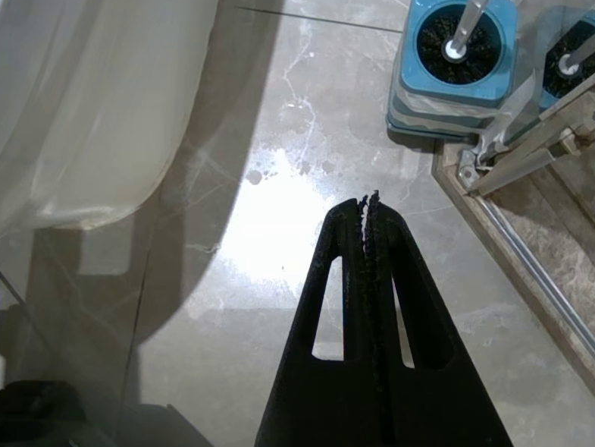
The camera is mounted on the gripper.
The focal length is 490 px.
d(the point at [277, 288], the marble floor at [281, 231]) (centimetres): 7
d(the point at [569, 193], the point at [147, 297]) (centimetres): 51
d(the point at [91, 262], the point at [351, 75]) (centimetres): 39
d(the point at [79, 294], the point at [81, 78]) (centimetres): 35
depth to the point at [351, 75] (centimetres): 60
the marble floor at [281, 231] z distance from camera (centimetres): 59
